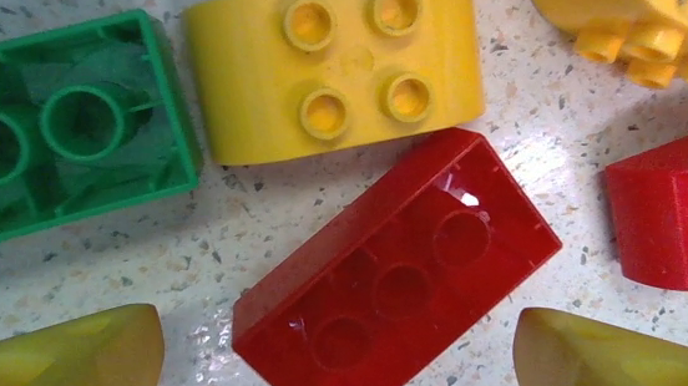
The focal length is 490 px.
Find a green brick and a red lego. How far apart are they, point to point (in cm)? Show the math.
Green brick: at (62, 125), depth ~ 8.5 cm
Red lego: at (431, 248), depth ~ 9.8 cm
Difference across the image ~ 7.2 cm
Depth difference = 9.8 - 8.5 = 1.3 cm
Distance = sqrt(difference across the image**2 + depth difference**2) = sqrt(7.2**2 + 1.3**2) = 7.3 cm
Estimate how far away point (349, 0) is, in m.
0.088
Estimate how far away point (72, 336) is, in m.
0.076
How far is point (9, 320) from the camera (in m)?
0.107
